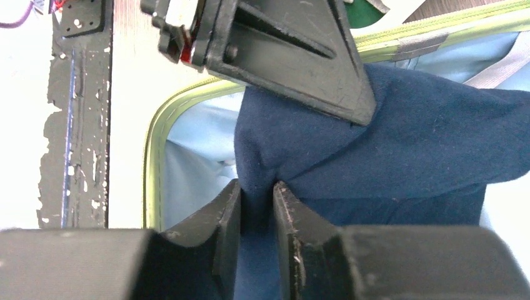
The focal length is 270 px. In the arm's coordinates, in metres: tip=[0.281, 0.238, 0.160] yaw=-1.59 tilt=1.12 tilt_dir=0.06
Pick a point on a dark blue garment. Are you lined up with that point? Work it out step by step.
Dark blue garment: at (404, 170)
Where the gripper would land if lowered straight down: (256, 186)
Gap right in the image ≈ 0.084 m
Gap up in the image ≈ 0.010 m
Image right, in the arm's axes = (cos(yaw), sin(yaw)) = (cos(-1.59), sin(-1.59)) = (-0.019, -1.000)
Image up, in the arm's axes = (-sin(yaw), cos(yaw)) = (1.000, -0.019)
Move = gap right · image right + gap up · image up = 0.084 · (-0.019, -1.000) + 0.010 · (1.000, -0.019) = (0.008, -0.084) m
Target = tip + move = (0.281, 0.238) + (0.008, -0.084) = (0.289, 0.154) m
Distance to move = √(0.008² + (-0.084)²) = 0.084 m
Lined up (within 0.02 m)? 0.084 ≥ 0.02, so no
